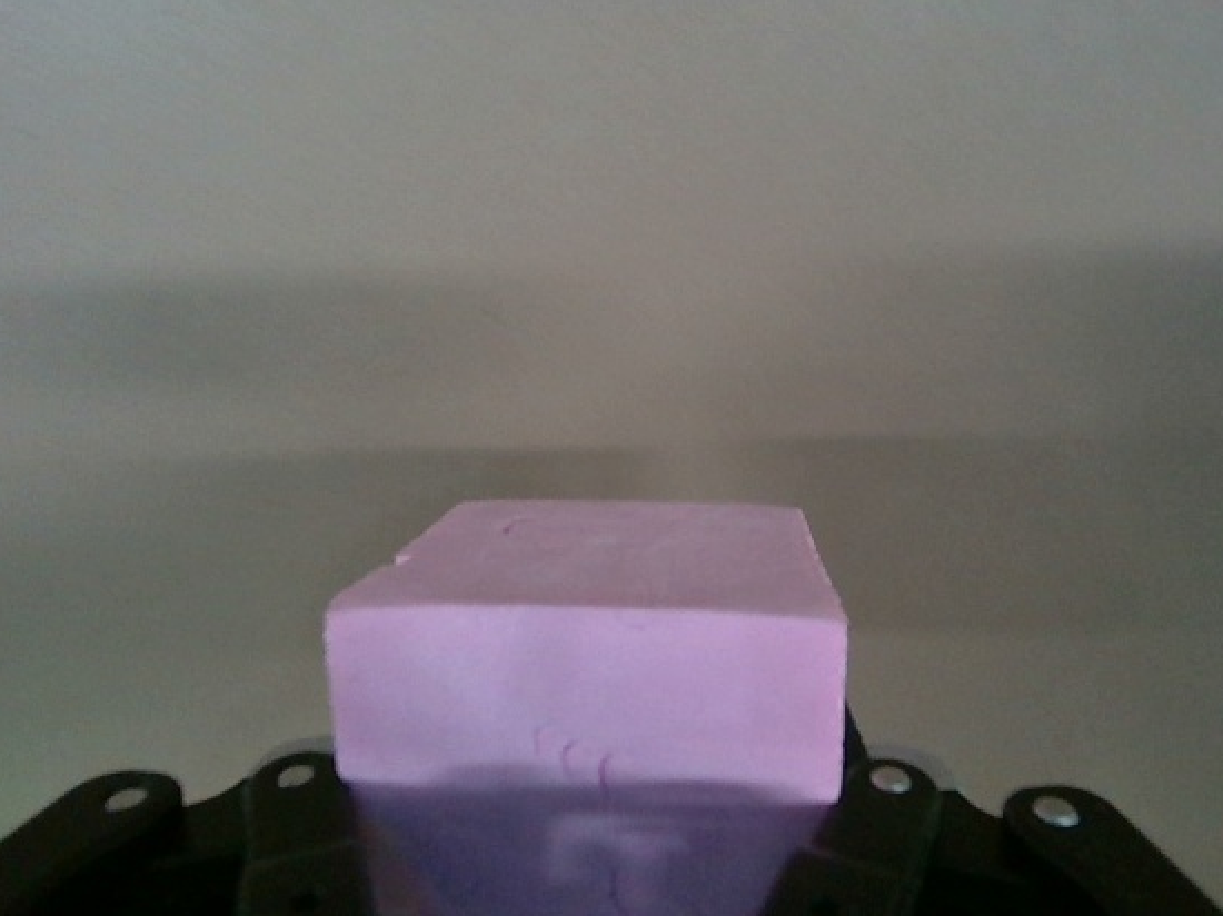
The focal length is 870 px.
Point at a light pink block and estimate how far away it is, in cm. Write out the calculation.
Pixel: (548, 643)
Opposite edges: (327, 636), (847, 656)
Size in pixels = √((847 - 327)² + (656 - 636)²) = 520 px
Real size ≈ 6.4 cm
Depth = focal length × real size / size in pixels = 870 × 6.4 / 520 = 10.7 cm
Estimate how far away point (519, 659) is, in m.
0.10
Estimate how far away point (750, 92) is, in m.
0.21
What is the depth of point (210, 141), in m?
0.22
